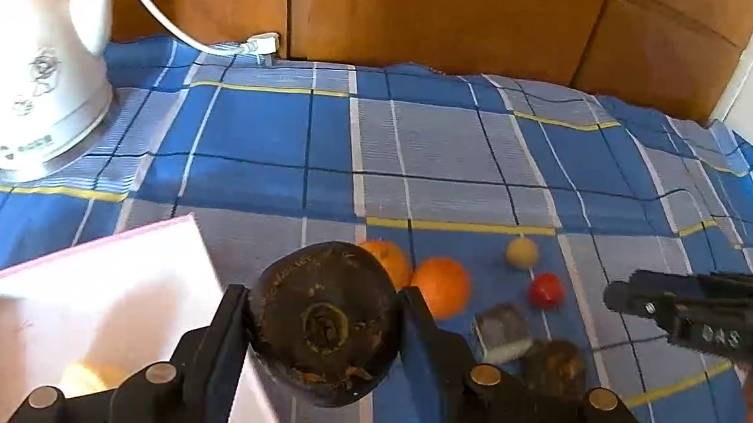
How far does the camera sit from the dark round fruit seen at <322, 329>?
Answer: ~10.0 centimeters
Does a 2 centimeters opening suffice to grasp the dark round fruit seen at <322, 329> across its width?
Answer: nope
